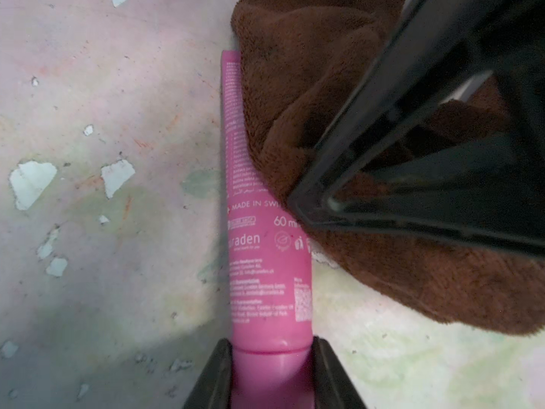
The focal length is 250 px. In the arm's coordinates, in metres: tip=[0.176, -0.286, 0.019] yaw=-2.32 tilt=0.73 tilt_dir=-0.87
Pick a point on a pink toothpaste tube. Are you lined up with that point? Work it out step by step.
Pink toothpaste tube: at (266, 254)
Where the gripper would land if lowered vertically: (272, 340)
Error right in the image ≈ -0.004 m
Error up in the image ≈ 0.029 m
Image right, in the arm's axes = (cos(yaw), sin(yaw)) = (cos(-2.32), sin(-2.32)) = (-0.681, -0.732)
Image up, in the arm's axes = (-sin(yaw), cos(yaw)) = (0.732, -0.681)
Move = error right × image right + error up × image up = -0.004 × (-0.681, -0.732) + 0.029 × (0.732, -0.681) = (0.024, -0.017) m
New position = tip + move = (0.176, -0.286) + (0.024, -0.017) = (0.200, -0.303) m
Distance to move = √(0.024² + (-0.017)²) = 0.029 m
Lined up (within 0.02 m)? 0.029 ≥ 0.02, so no
